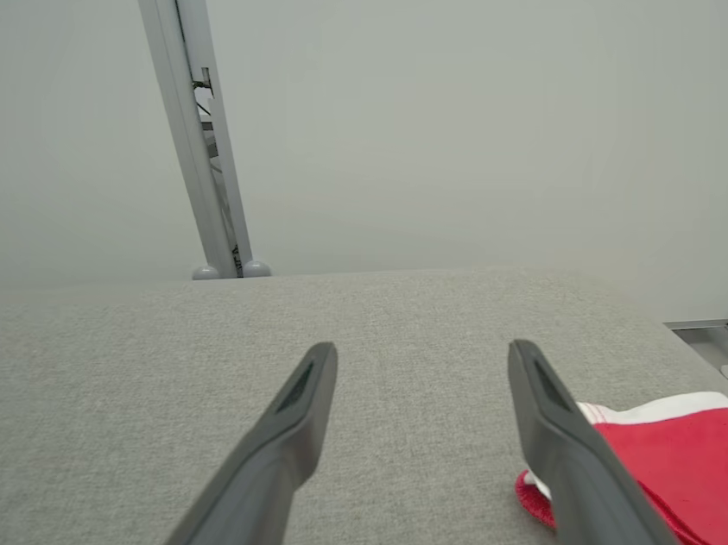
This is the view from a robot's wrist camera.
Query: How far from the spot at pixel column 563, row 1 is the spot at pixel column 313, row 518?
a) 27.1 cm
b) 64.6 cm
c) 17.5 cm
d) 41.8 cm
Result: b)
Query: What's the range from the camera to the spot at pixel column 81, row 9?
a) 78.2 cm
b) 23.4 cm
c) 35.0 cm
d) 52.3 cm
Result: d)
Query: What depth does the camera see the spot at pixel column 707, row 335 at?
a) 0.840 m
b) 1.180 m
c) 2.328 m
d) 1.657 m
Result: a)
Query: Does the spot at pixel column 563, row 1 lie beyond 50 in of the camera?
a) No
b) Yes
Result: a)
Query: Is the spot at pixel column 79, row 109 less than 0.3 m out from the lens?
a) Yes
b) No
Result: b)
